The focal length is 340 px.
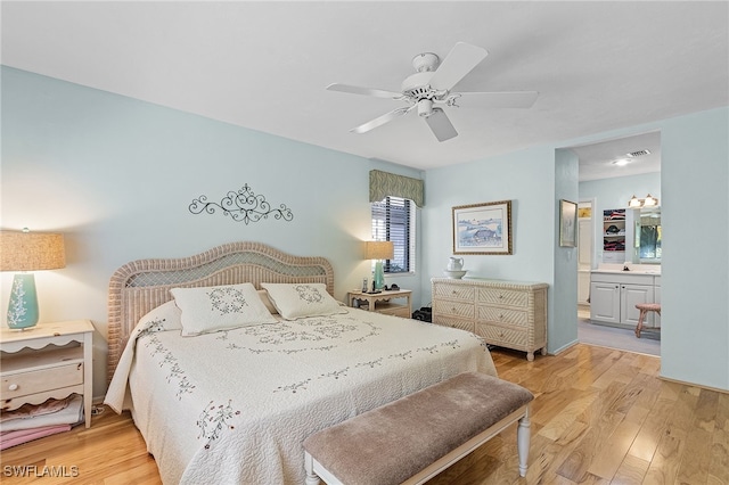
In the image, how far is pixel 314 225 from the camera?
4012 millimetres

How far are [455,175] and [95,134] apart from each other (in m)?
4.13

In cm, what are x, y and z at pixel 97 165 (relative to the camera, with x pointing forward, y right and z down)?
(264, -208, -60)

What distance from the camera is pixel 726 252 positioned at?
2.94m

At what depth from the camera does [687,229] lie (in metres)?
3.11

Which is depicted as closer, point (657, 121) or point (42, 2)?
point (42, 2)

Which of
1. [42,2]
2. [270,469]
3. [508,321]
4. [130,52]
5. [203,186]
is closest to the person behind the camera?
[270,469]

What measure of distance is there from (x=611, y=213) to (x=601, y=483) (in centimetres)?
541

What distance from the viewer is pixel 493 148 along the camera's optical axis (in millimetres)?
4148

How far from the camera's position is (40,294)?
242 cm

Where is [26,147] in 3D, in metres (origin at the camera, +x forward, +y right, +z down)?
(2.39, -2.38, -0.67)

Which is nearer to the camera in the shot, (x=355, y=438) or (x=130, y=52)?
(x=355, y=438)

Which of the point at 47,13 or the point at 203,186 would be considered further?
the point at 203,186

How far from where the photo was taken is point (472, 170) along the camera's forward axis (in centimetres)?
473

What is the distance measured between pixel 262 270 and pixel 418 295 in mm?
2679

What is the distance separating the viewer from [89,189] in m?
2.61

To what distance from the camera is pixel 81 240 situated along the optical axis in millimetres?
2574

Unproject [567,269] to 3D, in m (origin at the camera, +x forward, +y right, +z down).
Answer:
(4.27, 2.56, 0.34)

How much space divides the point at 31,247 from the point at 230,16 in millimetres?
1896

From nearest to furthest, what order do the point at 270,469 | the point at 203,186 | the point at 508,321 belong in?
the point at 270,469 < the point at 203,186 < the point at 508,321

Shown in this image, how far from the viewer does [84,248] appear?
8.49ft

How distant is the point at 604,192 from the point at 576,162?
2.12 m

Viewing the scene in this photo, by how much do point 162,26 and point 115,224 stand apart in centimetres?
161
